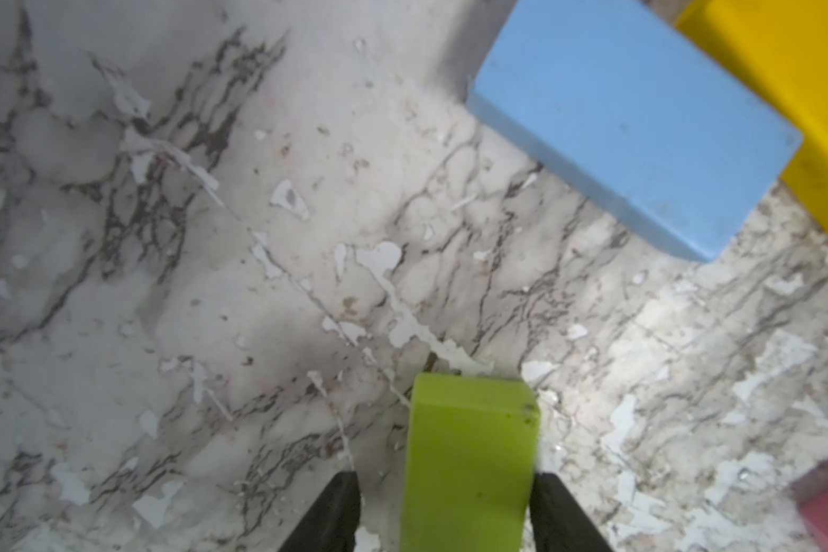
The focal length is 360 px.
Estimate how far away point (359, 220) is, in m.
0.089
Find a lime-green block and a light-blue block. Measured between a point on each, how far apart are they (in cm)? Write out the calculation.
Lime-green block: pixel (473, 426), depth ≈ 7.9 cm
Light-blue block: pixel (600, 91), depth ≈ 7.1 cm
Difference in the image plane ≈ 7.0 cm
Depth difference = 7.9 - 7.1 = 0.8 cm
Straight-line distance = sqrt(difference in the image plane^2 + depth difference^2) = sqrt(7.0^2 + 0.8^2) = 7.0 cm
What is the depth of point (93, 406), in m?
0.098
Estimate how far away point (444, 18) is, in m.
0.081
